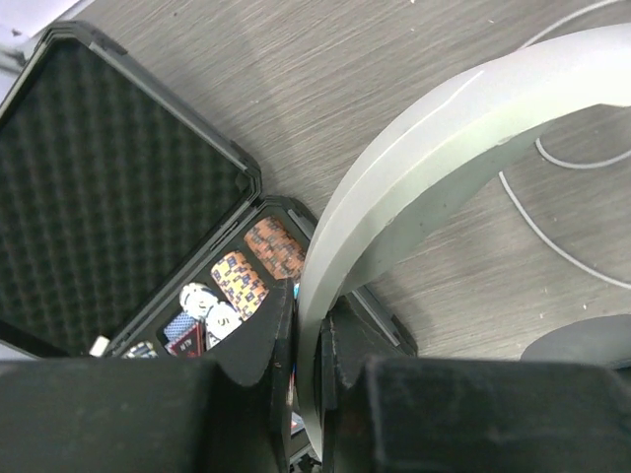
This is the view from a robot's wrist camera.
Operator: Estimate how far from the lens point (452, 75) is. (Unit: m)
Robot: 0.395 m
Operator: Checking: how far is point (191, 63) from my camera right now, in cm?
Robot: 49.6 cm
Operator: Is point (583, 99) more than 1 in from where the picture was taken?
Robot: yes
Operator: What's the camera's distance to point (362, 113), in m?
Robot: 0.427 m
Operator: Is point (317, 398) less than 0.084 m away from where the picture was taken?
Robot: yes
